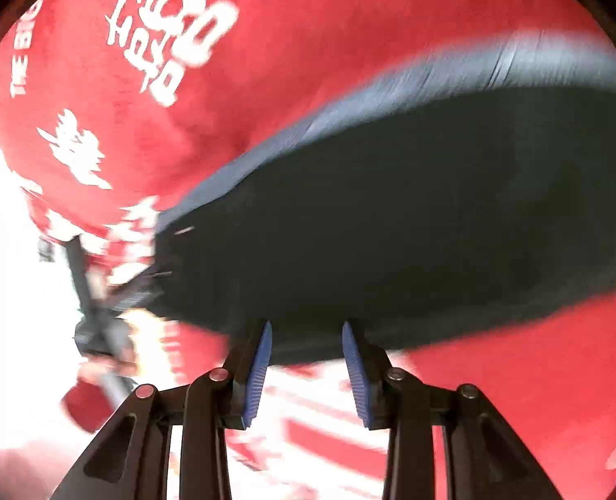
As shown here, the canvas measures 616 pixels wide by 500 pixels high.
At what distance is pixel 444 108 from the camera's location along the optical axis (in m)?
0.14

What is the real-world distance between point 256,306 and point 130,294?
0.585 feet

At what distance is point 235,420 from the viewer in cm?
6.2

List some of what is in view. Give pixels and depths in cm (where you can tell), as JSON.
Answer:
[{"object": "pants", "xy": [414, 229]}, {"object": "blurred dark stand", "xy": [98, 311], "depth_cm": 22.7}, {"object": "waistband", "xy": [353, 122], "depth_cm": 18.9}]

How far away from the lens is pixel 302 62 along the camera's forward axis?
185mm

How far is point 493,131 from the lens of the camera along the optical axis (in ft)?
0.41

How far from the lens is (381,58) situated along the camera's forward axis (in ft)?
0.56

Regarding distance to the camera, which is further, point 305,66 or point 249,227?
point 249,227

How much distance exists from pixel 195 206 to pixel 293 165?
0.573ft

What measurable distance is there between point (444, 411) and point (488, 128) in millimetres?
171

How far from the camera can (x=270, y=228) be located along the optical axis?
237 millimetres

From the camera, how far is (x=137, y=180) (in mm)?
382

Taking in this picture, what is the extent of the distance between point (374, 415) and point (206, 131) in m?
0.33

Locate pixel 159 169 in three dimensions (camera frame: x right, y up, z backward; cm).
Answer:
(-24.4, 13.6, -35.4)

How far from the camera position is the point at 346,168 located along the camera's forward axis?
19.1cm

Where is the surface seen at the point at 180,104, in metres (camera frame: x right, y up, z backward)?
(-0.140, 0.163, -0.221)

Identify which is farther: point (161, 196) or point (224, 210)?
point (161, 196)
